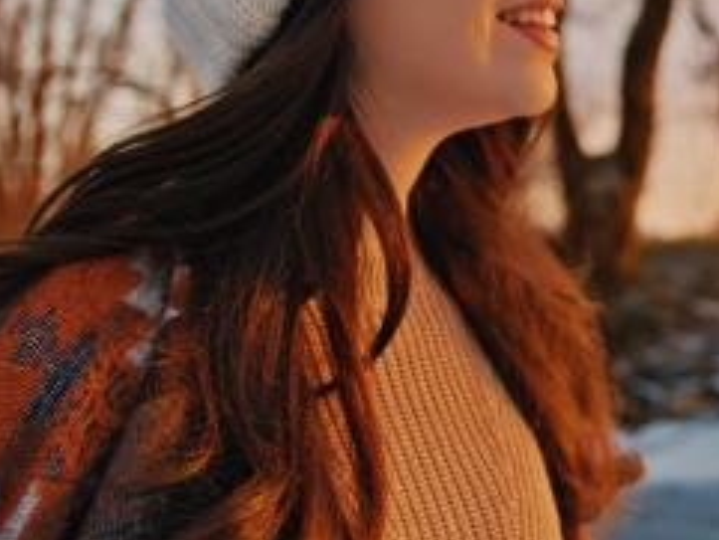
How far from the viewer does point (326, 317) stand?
1.35 meters

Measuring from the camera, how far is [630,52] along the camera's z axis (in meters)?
7.25

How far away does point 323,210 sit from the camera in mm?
1382

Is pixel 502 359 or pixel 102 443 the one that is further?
pixel 502 359

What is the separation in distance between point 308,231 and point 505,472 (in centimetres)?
32

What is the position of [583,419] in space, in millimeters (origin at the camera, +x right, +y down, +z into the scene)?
(243, 164, 1784)

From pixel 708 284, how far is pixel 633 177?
2.05 ft

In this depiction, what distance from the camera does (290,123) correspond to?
1.41 metres

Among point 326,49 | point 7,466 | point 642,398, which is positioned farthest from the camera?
point 642,398

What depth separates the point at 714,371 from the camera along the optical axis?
5.82m

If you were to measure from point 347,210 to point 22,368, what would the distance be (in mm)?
318

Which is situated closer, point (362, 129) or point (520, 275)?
point (362, 129)

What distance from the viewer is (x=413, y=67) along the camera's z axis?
1.44 m

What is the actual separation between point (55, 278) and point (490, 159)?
0.66m

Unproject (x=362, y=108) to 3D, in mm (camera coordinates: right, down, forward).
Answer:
(3, -145, 1479)

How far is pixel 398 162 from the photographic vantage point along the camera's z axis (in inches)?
59.7

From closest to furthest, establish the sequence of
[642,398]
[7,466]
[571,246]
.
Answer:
1. [7,466]
2. [642,398]
3. [571,246]

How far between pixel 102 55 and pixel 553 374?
35.3 feet

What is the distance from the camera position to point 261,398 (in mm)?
1251

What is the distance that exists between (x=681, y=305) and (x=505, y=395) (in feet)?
16.0

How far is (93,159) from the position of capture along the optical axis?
57.0 inches

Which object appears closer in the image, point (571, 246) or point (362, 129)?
point (362, 129)

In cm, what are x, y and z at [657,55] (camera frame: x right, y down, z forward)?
(133, -96, 723)
